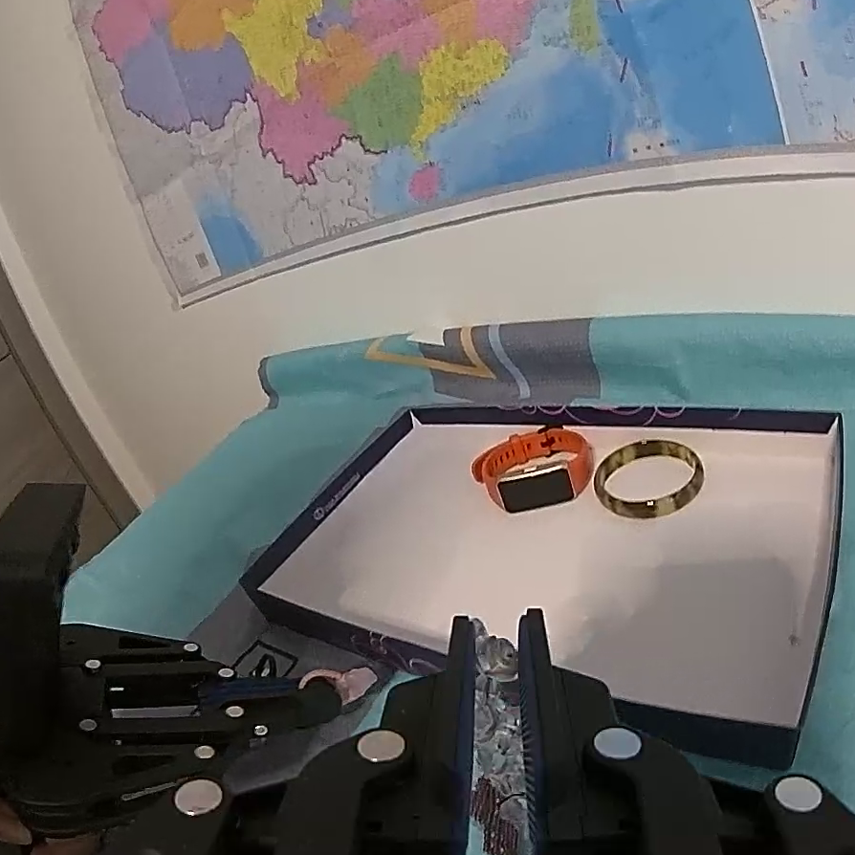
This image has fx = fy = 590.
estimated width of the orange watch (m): 0.065
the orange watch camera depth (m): 0.323
